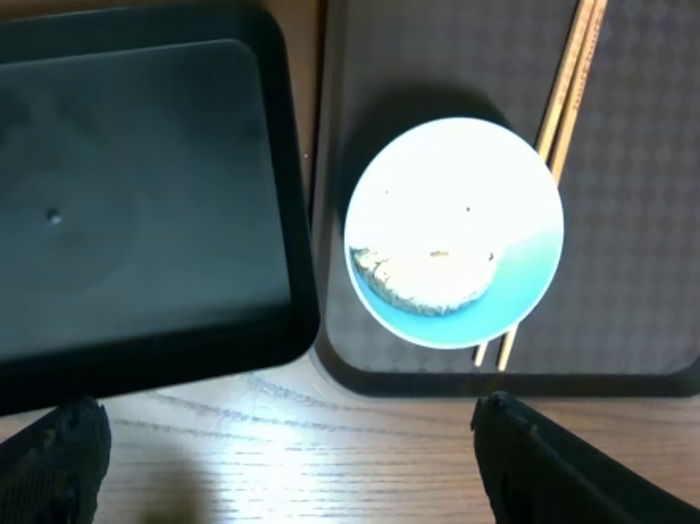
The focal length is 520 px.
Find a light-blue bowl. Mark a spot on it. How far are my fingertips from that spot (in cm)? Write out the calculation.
Where the fingertips would meet: pixel (282, 422), depth ~ 9.5 cm
Light-blue bowl: pixel (459, 157), depth ~ 28.6 cm
Forward = object depth - fingertip depth = 28.6 - 9.5 = 19.1 cm
Right of the fingertips ~ 9.6 cm
Down from the fingertips ~ -7.9 cm
Total distance = sqrt(forward**2 + right**2 + down**2) = sqrt(19.1**2 + 9.6**2 + (-7.9)**2) = 22.8 cm
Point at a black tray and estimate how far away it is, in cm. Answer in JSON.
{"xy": [42, 246], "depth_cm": 28.8}
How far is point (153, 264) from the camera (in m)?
0.30
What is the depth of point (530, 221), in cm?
28.8
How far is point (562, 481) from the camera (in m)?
0.07
